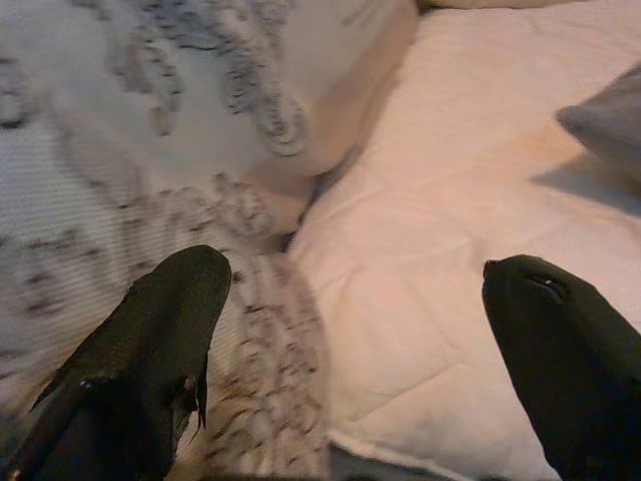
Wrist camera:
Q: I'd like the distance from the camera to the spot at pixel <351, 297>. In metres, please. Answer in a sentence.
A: The estimated depth of the spot at pixel <351, 297> from the camera is 0.349 metres.
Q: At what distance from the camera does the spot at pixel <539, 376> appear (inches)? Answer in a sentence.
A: The spot at pixel <539, 376> appears at a camera distance of 3.1 inches.
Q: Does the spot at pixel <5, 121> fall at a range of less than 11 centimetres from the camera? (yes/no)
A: No
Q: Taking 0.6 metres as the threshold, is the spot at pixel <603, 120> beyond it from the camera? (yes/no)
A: No
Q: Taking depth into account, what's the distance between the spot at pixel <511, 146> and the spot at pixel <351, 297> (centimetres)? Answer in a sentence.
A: The straight-line distance between the spot at pixel <511, 146> and the spot at pixel <351, 297> is 30.9 centimetres.
